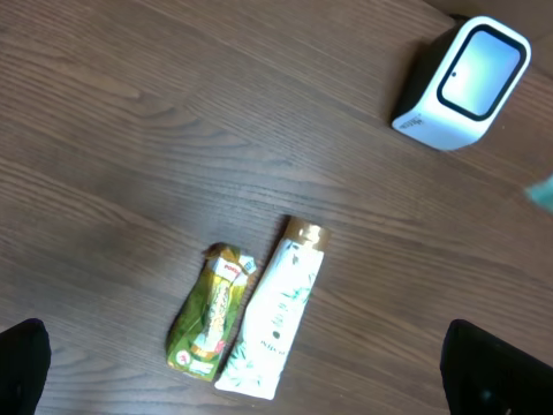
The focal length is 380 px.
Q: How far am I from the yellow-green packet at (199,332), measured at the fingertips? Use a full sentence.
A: The distance from the fingertips to the yellow-green packet at (199,332) is 300 mm.
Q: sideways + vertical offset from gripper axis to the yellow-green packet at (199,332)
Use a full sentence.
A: Aligning the claw with the yellow-green packet at (199,332) in the gripper's own frame takes 40 mm to the left and 207 mm down.
